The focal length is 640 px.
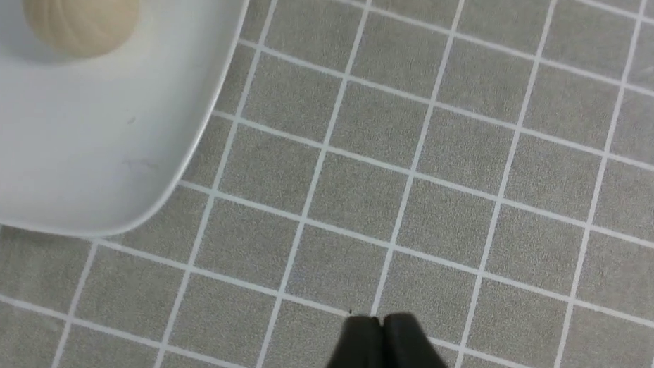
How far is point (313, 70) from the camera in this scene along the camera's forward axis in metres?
0.340

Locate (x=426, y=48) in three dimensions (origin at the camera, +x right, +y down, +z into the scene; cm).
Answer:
(5.3, -7.2, 34.1)

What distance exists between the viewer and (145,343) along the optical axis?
0.321 meters

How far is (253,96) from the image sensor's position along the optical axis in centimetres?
33.7

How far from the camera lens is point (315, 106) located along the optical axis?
338 mm

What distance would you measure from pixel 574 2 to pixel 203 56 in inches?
7.86

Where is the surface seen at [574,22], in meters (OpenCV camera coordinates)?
(0.133, -0.087, 0.342)

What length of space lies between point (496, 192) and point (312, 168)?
0.097 m

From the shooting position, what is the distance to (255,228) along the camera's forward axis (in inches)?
12.95

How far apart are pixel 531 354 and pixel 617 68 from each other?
158mm

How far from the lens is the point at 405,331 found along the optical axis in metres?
0.106

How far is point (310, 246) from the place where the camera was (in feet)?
1.074

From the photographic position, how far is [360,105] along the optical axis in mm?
337

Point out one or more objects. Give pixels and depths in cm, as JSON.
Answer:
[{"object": "plate", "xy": [98, 164], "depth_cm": 32.6}]

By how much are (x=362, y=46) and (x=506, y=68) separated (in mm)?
77
